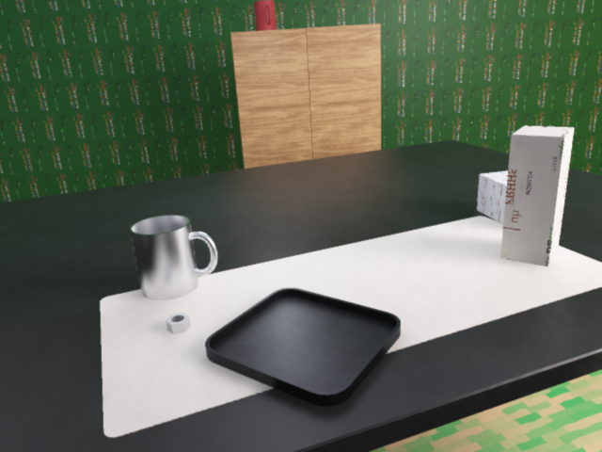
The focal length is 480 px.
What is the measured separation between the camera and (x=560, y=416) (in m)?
1.497

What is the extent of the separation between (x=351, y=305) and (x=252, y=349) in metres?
0.141

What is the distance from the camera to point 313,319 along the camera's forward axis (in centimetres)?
60.6

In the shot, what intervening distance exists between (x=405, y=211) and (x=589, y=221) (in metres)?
0.327

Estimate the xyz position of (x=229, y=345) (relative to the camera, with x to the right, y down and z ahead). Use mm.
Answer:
(-84, 139, 564)

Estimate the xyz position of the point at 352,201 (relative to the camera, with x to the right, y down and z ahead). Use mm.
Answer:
(114, -55, 1073)

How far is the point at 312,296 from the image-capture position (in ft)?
2.127

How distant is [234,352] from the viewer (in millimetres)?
549

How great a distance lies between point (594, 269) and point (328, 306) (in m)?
0.391

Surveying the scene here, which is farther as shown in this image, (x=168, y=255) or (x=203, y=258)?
(x=203, y=258)

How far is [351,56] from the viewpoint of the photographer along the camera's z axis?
1956 millimetres

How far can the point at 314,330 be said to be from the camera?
0.584 metres

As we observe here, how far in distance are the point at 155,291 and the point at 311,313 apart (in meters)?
0.227

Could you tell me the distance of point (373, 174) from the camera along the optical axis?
1280 millimetres

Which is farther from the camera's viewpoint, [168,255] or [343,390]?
[168,255]

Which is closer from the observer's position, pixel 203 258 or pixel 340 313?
pixel 340 313

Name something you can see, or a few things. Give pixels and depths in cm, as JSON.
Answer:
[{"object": "tray", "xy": [306, 344], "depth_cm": 55.7}, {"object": "nut", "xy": [178, 323], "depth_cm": 59.6}, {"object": "mug", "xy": [168, 256], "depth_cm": 66.5}, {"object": "box", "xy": [535, 193], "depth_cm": 68.9}]

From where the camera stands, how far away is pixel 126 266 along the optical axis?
80.5cm
